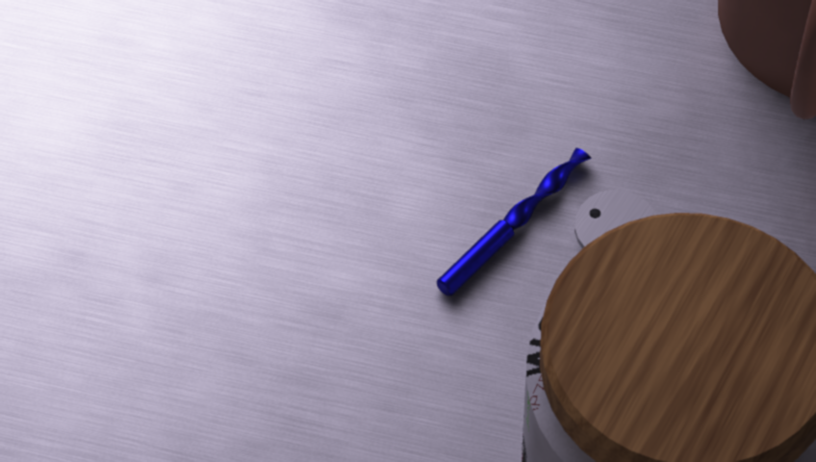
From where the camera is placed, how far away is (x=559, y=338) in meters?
0.641

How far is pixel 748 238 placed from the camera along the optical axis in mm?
657

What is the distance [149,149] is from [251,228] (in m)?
0.049

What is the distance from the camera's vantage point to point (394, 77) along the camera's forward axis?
844 mm

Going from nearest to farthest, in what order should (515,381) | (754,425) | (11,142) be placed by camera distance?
(754,425) < (515,381) < (11,142)

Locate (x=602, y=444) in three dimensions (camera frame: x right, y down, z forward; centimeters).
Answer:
(5.1, 5.5, 62.6)

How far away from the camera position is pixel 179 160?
2.714 ft

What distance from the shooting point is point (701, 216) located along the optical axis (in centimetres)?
66.1

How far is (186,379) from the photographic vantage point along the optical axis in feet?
2.564

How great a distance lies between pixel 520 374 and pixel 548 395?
0.451ft

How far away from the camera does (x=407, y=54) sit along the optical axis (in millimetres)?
849

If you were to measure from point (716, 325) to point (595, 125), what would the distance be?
0.200m

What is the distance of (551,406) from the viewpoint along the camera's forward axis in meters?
0.643

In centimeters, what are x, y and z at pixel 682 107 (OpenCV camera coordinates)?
(9.5, -4.3, 83.5)

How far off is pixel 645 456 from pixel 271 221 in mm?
227

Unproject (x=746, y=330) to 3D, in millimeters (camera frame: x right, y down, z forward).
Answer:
(90, 26, 642)

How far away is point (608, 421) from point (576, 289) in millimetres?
41

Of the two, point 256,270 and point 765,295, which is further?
point 256,270

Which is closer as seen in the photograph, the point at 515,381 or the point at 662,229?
the point at 662,229

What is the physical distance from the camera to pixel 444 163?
82.5 centimetres

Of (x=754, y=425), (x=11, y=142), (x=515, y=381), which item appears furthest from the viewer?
(x=11, y=142)

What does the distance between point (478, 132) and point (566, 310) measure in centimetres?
19.4
